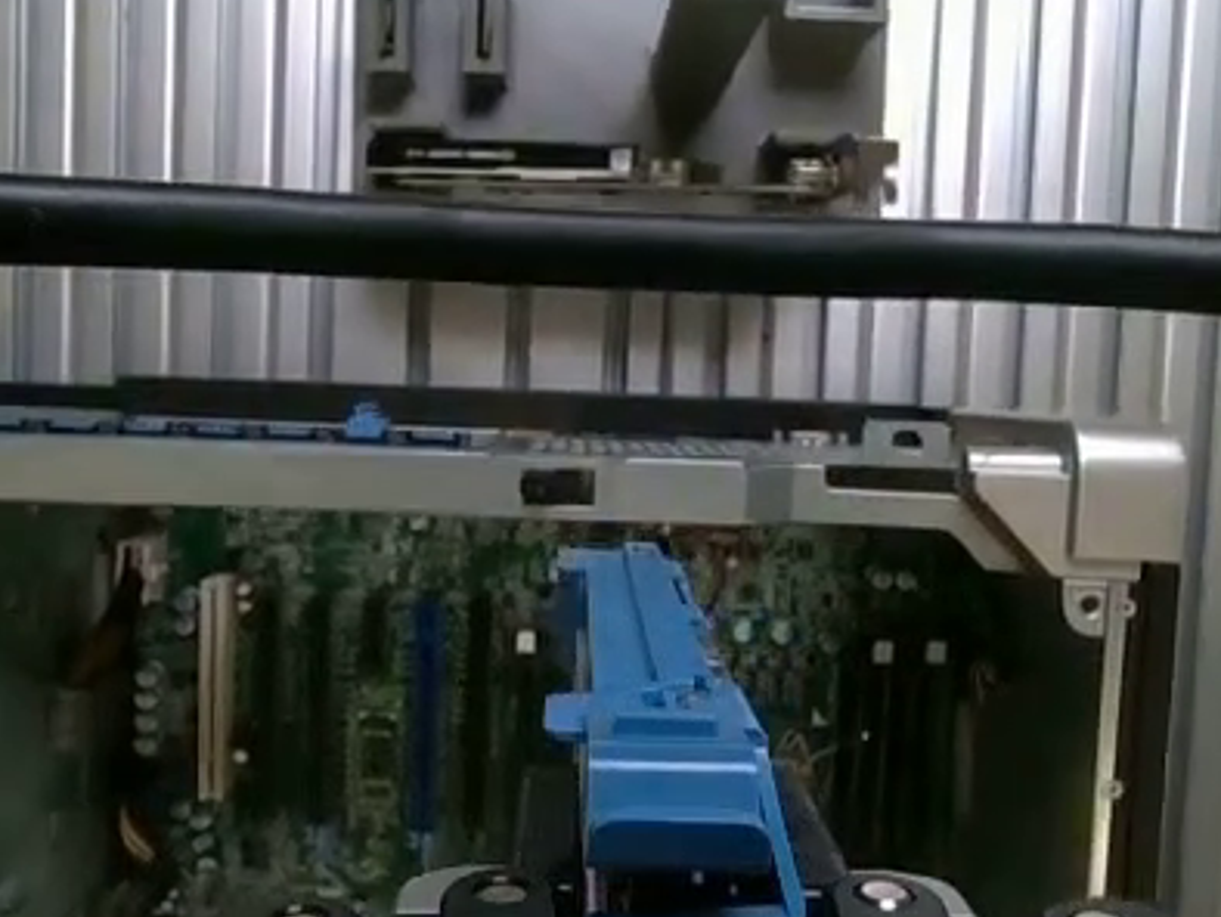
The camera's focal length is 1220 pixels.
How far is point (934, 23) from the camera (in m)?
0.482
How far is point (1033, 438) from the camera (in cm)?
35.4
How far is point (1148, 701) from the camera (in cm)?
33.0
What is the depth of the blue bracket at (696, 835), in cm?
11.7
